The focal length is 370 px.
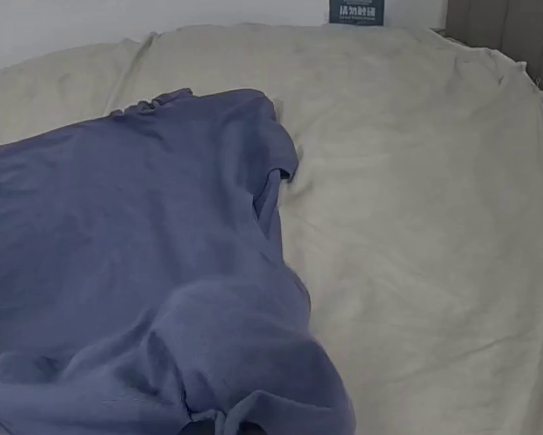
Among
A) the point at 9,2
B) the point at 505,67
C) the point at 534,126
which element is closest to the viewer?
the point at 534,126

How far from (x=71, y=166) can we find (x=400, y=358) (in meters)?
0.422

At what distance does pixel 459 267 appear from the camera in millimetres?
319

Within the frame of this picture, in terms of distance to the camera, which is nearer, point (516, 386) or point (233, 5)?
point (516, 386)

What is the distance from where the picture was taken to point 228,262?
0.288 metres

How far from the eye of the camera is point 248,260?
0.293 m

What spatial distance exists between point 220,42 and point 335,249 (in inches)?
27.75

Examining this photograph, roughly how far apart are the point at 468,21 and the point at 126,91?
886mm

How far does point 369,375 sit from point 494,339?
0.117 metres

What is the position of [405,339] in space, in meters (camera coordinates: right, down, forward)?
(0.107, 0.092, 0.270)

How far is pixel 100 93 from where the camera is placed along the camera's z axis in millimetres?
626

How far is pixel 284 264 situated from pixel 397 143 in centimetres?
24.8

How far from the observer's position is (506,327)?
0.891 ft

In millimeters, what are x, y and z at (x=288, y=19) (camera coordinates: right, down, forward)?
(66, -618, 1065)

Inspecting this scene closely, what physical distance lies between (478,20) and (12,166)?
3.511ft

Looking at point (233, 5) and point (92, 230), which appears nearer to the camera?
point (92, 230)

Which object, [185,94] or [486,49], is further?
[486,49]

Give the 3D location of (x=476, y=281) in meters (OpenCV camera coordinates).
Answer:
(0.190, 0.053, 0.308)

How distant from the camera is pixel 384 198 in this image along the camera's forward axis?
1.265 ft

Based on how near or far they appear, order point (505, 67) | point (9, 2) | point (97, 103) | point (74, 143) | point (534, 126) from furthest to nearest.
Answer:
point (9, 2) → point (505, 67) → point (97, 103) → point (534, 126) → point (74, 143)

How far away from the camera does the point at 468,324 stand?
276 millimetres

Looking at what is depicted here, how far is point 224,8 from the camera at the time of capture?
1.026 meters

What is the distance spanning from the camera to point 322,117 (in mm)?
505
